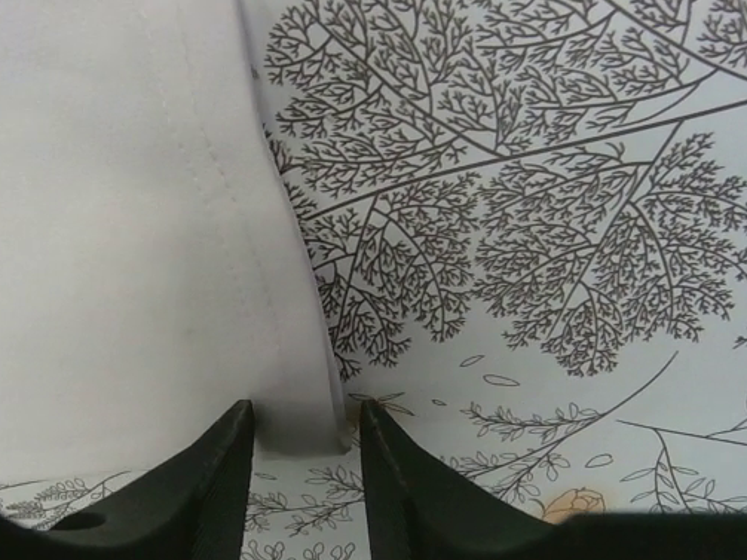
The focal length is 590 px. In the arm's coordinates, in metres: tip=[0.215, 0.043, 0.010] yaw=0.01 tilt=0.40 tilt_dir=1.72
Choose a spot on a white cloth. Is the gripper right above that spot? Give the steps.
White cloth: pixel (74, 272)
Going straight down, the gripper lands at: (306, 408)
Gap right in the image ≈ -0.055 m
Gap up in the image ≈ 0.037 m
Image right, in the arm's axes = (cos(yaw), sin(yaw)) = (cos(0.01), sin(0.01)) = (1.000, 0.010)
Image up, in the arm's axes = (-sin(yaw), cos(yaw)) = (-0.010, 1.000)
Move = gap right × image right + gap up × image up = -0.055 × (1.000, 0.010) + 0.037 × (-0.010, 1.000) = (-0.055, 0.036) m
Goal = tip + move = (0.215, 0.043) + (-0.055, 0.036) = (0.160, 0.079) m
Distance to move = √((-0.055)² + 0.036²) = 0.066 m
Lined up (within 0.02 m)? 0.066 ≥ 0.02, so no
